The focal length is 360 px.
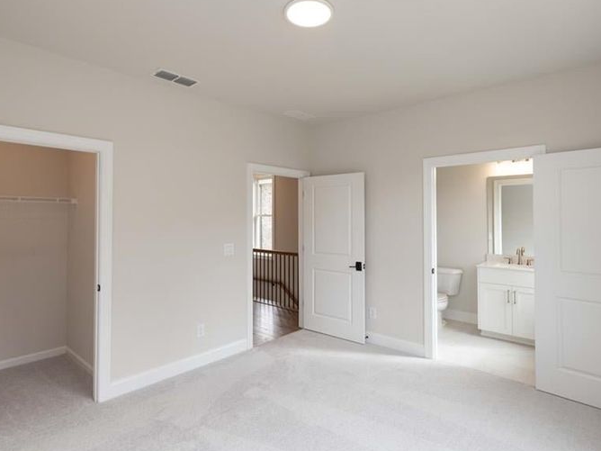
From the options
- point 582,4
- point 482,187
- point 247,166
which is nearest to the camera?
point 582,4

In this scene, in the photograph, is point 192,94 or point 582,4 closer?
point 582,4

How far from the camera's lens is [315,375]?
337 centimetres

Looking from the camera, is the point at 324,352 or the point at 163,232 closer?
the point at 163,232

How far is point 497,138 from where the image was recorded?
11.3 feet

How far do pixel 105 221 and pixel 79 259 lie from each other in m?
1.07

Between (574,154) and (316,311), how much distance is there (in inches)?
124

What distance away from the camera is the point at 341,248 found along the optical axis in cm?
448

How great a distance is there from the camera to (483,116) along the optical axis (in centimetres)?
353

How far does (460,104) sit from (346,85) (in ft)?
3.92

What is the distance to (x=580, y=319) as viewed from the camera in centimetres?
292

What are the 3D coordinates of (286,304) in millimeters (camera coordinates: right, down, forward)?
(-253, 1403, 6442)

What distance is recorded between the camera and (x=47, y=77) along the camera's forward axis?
267cm

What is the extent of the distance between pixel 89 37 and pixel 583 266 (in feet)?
13.2

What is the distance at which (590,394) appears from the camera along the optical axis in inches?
113

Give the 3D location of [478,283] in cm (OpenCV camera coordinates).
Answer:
(220, 71, 454)

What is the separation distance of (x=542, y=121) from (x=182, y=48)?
303cm

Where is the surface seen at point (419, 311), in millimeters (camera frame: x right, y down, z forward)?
(1273, 926, 3914)

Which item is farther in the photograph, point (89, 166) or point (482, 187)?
point (482, 187)

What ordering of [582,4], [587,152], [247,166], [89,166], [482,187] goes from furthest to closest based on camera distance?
[482,187] → [247,166] → [89,166] → [587,152] → [582,4]

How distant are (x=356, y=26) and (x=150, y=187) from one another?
213 cm

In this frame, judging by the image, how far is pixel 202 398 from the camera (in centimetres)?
294

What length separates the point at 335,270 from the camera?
4.54 metres
